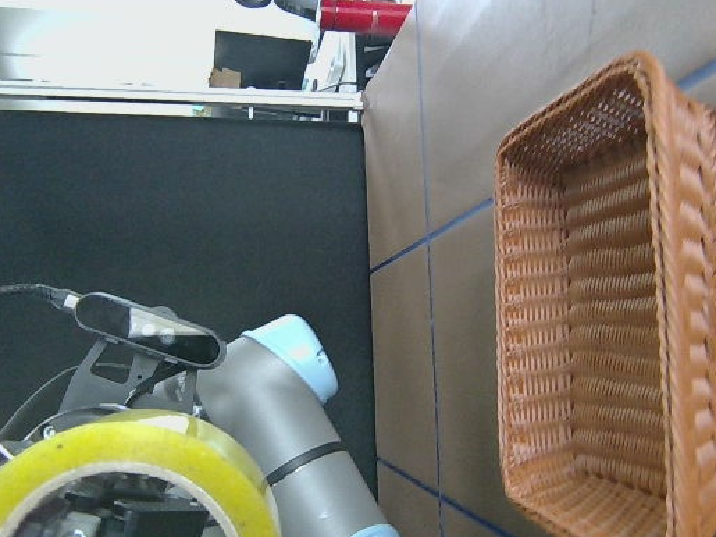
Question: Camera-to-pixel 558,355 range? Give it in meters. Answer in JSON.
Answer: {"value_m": 0.61}

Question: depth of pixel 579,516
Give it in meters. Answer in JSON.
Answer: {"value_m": 0.53}

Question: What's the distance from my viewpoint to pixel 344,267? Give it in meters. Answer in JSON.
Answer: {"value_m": 1.44}

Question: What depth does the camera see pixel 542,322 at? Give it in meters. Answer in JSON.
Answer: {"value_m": 0.61}

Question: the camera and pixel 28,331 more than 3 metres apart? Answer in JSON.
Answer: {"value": false}

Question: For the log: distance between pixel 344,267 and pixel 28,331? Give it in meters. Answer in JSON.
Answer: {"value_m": 0.68}

